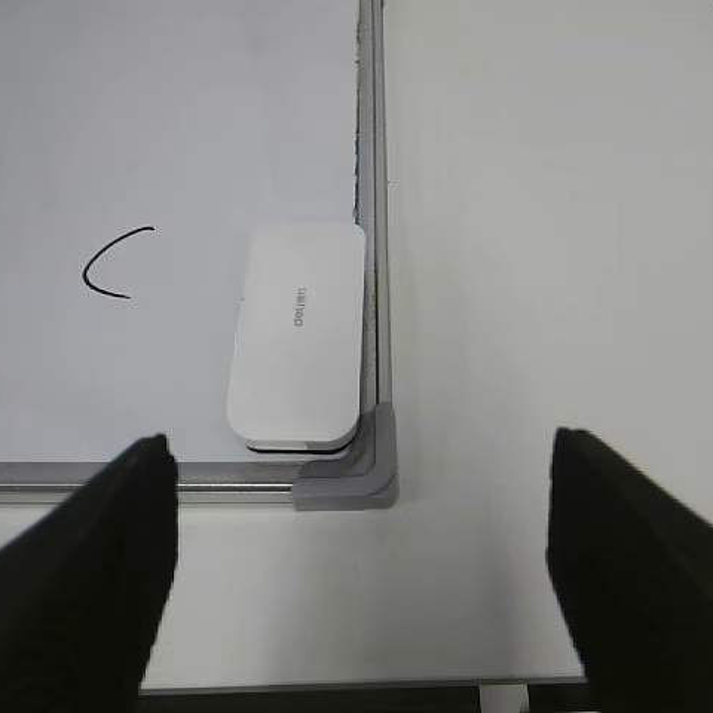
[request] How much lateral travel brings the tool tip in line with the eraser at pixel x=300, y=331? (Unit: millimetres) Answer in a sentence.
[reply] Measured sideways from the fingers, the position of the eraser at pixel x=300, y=331 is 25 mm to the left.
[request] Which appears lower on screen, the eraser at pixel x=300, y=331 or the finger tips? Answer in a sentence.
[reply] In the 2D image, the finger tips appear lower than the eraser at pixel x=300, y=331.
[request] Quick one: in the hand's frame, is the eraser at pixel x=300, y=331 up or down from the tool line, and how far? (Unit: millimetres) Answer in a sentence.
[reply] For the arm to point straight at the eraser at pixel x=300, y=331, its up/down shift in gripper coordinates is 76 mm down.
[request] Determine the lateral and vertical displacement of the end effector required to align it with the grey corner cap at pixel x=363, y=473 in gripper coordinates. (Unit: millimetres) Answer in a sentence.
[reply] To center the grey corner cap at pixel x=363, y=473 on the tool axis, the gripper moves 4 mm to the right and 126 mm down.
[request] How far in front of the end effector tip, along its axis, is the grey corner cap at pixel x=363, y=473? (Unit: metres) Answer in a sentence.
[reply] The along-axis distance from the fingertips to the grey corner cap at pixel x=363, y=473 works out to 0.178 m.
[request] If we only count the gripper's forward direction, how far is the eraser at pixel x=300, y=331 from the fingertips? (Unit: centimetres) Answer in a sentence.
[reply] Depth-wise, along the approach, the eraser at pixel x=300, y=331 lies in front of the fingers by 22.7 cm.
